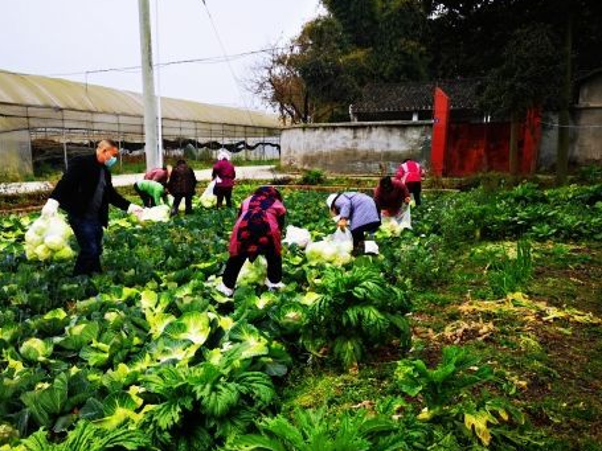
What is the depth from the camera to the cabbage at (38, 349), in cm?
385.2
